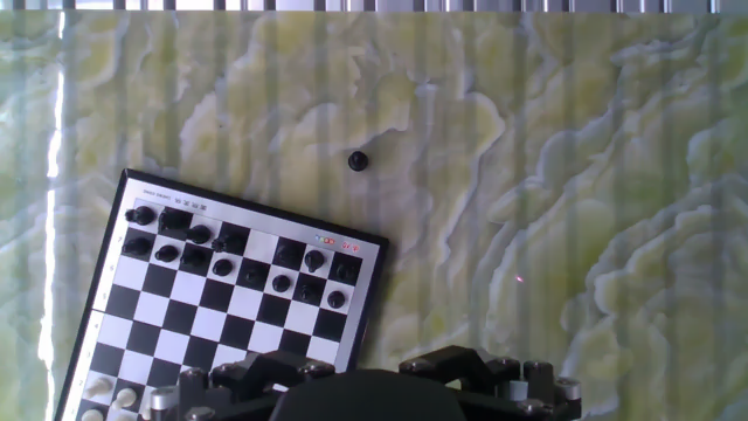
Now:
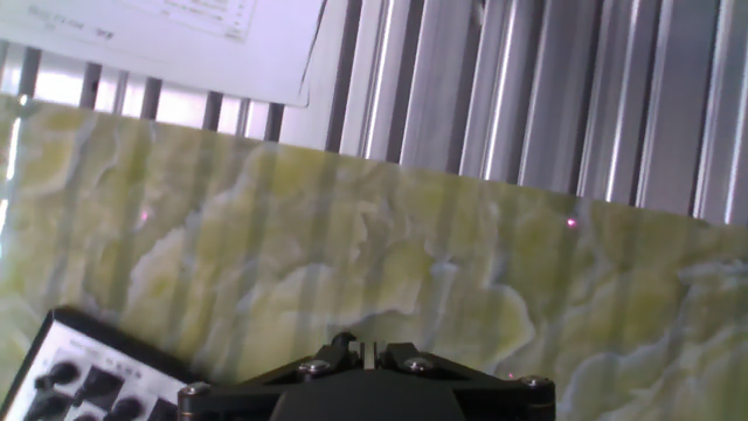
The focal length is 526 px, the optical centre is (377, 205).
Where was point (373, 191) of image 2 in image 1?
[358, 37]
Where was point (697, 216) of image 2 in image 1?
[618, 11]
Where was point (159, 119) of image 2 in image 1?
[178, 9]
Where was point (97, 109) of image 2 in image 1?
[128, 9]
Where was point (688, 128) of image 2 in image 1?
out of view
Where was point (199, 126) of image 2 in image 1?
[211, 9]
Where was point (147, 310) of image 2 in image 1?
[199, 163]
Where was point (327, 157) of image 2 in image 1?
[317, 15]
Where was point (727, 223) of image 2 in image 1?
[643, 12]
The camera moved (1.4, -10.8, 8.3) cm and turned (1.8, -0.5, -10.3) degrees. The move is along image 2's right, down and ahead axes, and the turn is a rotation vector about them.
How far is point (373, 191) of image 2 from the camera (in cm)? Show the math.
Match in image 1: (358, 37)
Lens distortion: small
Without the rotation = (358, 37) rotated by (-1.8, 0.5, 10.3) degrees = (391, 55)
Shift in y = 55 - 191 = -136 px
Pixels from centre = 55 - 205 = -150 px
Depth = (focal length · move down - pixels from centre · move ahead) / shift = (526 · (-10.8) - (-150) · 8.3) / (-136) = (-5680.8 - (-1245)) / (-136) = -4435.8 / (-136) = 32.6 cm
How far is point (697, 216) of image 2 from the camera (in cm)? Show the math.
Match in image 1: (618, 11)
Lens distortion: small
Without the rotation = (618, 11) rotated by (-1.8, 0.5, 10.3) degrees = (650, 75)
Shift in y = 75 - 216 = -141 px
Pixels from centre = 75 - 205 = -130 px
Depth = (focal length · move down - pixels from centre · move ahead) / shift = (526 · (-10.8) - (-130) · 8.3) / (-141) = (-5680.8 - (-1079)) / (-141) = -4601.8 / (-141) = 32.6 cm
